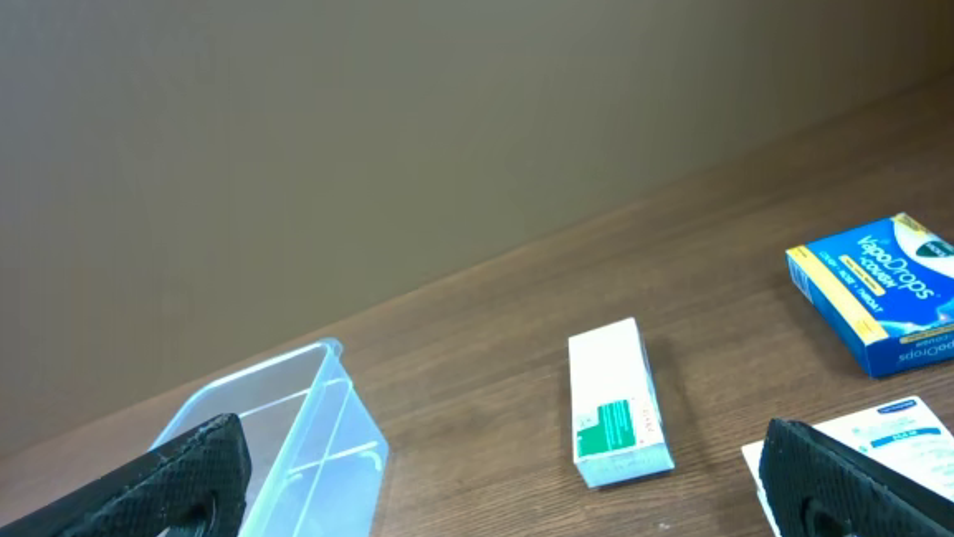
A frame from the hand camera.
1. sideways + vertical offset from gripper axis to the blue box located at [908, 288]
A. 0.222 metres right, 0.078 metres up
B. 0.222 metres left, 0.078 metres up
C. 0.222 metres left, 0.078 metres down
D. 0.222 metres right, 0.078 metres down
D.
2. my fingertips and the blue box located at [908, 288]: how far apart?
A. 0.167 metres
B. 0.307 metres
B.
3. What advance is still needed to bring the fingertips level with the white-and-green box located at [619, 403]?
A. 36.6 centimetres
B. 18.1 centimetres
B.
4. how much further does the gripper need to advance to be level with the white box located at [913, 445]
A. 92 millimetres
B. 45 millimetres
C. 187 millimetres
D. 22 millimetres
A.
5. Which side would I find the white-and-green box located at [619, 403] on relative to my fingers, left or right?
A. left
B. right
B.
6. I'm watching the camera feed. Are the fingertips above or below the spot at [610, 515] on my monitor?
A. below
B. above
B.
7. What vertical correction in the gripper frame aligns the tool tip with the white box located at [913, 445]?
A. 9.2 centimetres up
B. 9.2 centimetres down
B.
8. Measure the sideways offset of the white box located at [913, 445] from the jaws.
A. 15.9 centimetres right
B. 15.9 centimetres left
A.
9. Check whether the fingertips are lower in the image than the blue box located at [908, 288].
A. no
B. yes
B.
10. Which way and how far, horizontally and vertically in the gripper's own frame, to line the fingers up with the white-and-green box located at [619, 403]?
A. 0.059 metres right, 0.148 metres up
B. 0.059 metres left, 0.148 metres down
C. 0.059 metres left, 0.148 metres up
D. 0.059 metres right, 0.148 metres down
D.
